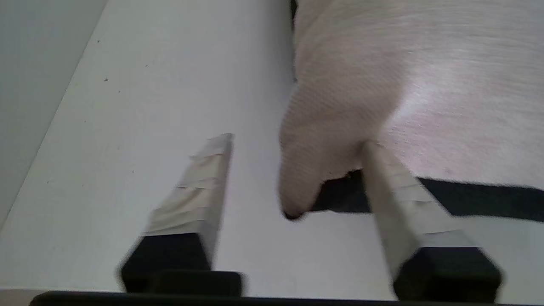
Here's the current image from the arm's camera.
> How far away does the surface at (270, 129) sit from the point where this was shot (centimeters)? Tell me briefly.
Along the camera's viewing axis, the surface at (270, 129) is 22.6cm out.
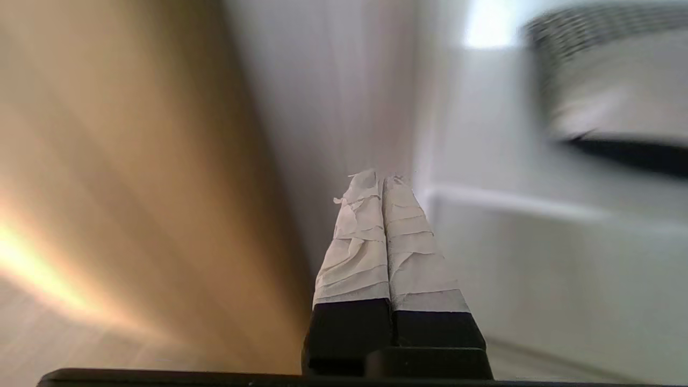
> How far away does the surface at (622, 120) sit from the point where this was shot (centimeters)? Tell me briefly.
Along the camera's viewing axis, the surface at (622, 120) is 43.4cm out.
